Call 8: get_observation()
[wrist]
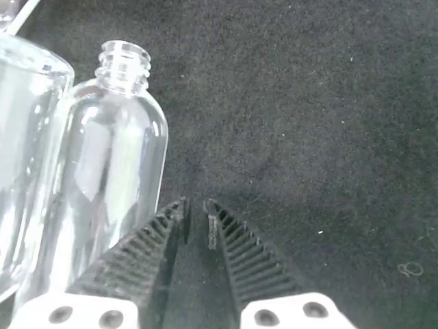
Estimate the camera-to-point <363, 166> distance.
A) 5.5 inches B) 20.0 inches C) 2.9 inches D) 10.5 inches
A)
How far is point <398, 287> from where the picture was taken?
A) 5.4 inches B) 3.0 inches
A)
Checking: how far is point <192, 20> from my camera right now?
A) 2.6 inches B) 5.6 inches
B)
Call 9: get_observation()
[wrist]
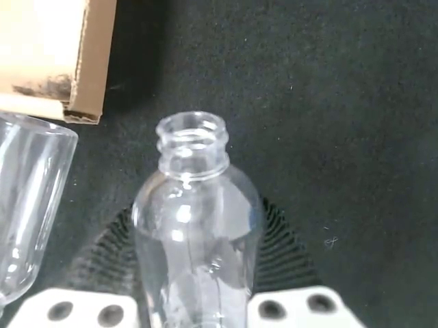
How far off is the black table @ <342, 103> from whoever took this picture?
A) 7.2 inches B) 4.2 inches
A)
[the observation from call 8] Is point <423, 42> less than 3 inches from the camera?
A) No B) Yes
A)
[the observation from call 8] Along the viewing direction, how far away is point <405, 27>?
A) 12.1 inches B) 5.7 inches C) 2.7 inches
B)
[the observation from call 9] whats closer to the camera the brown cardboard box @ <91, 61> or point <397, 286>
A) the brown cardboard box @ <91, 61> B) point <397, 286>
A)
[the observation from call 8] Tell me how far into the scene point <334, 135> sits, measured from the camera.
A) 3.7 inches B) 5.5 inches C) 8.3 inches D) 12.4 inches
B)
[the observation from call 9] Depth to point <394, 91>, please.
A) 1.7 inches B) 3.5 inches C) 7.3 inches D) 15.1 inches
C)
